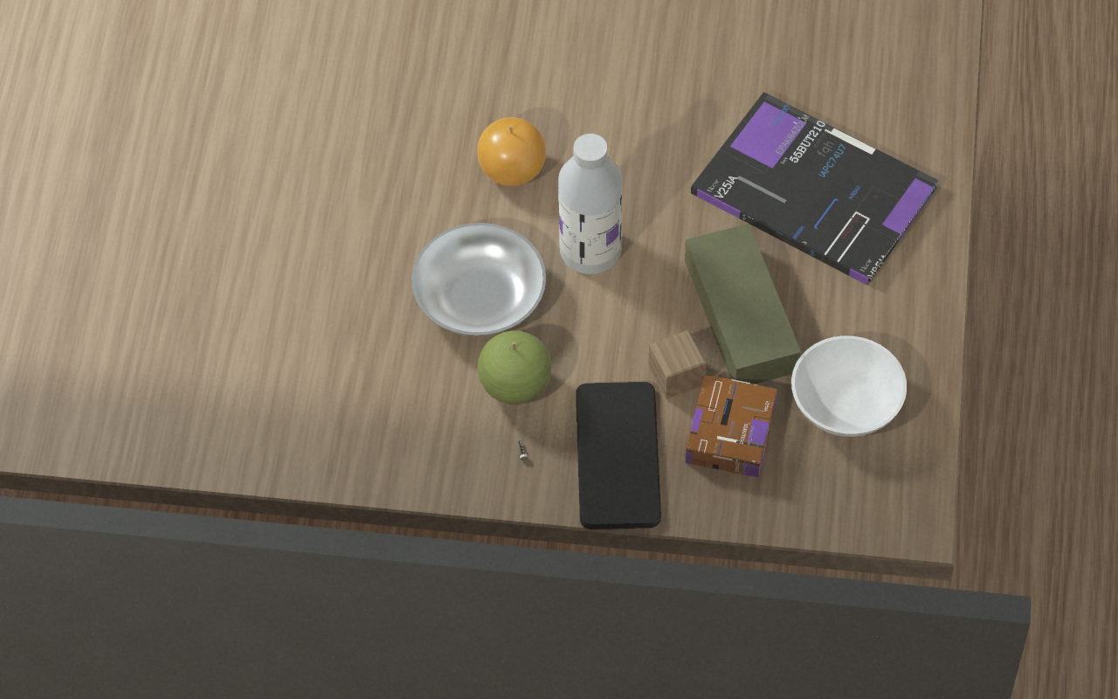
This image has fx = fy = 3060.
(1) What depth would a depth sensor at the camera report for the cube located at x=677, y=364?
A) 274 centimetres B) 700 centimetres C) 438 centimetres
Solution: A
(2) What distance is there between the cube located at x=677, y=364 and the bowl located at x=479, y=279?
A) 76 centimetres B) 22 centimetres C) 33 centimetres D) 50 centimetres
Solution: B
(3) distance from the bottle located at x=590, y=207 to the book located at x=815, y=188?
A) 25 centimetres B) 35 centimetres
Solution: A
